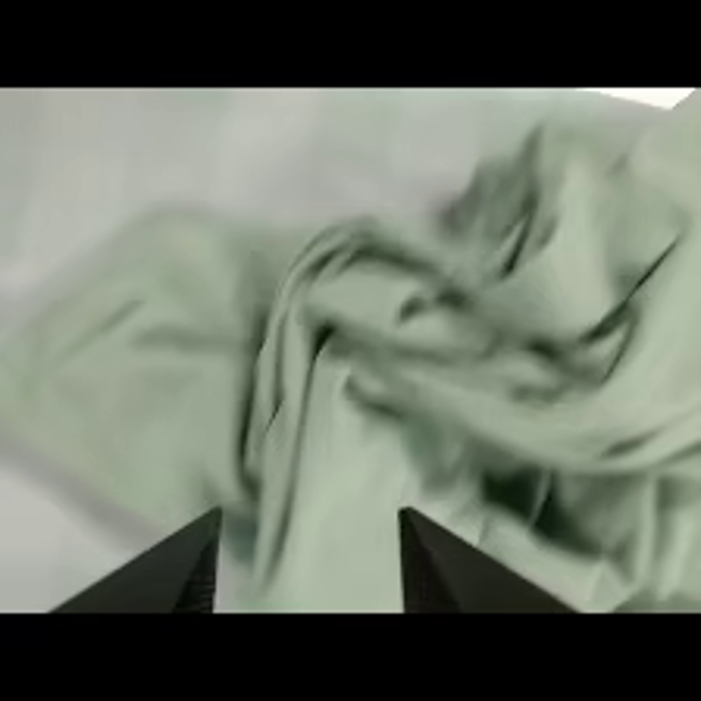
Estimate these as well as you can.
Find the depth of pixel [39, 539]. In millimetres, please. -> 317 millimetres.
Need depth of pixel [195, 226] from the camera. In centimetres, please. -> Around 33.0 centimetres.
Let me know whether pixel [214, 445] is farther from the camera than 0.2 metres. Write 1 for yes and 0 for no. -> 1
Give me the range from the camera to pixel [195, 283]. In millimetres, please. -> The depth is 328 millimetres.
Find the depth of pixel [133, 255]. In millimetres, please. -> Estimated at 326 millimetres.
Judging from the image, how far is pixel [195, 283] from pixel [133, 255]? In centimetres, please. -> Estimated: 3.1 centimetres.
